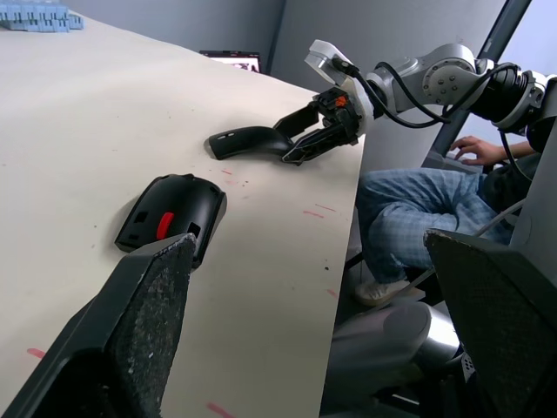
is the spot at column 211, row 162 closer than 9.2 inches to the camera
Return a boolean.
false
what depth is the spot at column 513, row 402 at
2.6 inches
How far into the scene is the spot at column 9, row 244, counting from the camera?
8.2 inches
